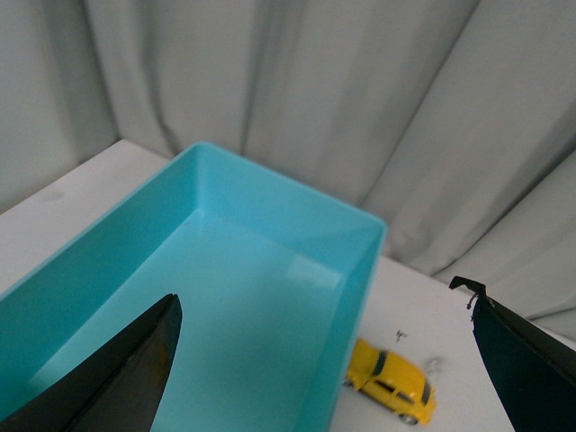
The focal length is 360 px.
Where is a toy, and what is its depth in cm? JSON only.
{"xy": [381, 373], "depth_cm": 33.8}
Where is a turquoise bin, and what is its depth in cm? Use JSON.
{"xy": [266, 260], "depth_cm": 44.8}
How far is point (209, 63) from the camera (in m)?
0.38
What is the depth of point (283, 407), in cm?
33.1
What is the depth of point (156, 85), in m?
0.44
